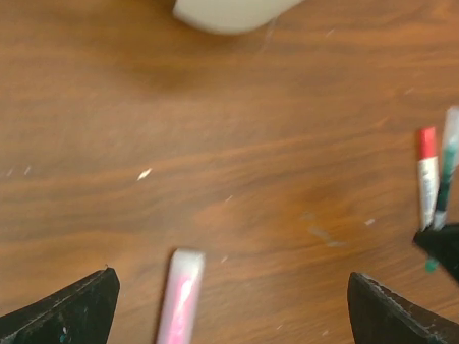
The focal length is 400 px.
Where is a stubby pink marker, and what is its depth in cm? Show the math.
Position in the image: (178, 319)
Opposite edges: (160, 317), (193, 323)
Size in pixels = √((193 - 160)² + (323 - 317)²) = 34 px
Real size ≈ 2.4 cm
Depth = focal length · real size / size in pixels = 400 · 2.4 / 34 = 28.2 cm
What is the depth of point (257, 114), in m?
0.320
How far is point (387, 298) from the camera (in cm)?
11.1
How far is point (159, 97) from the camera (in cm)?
28.4
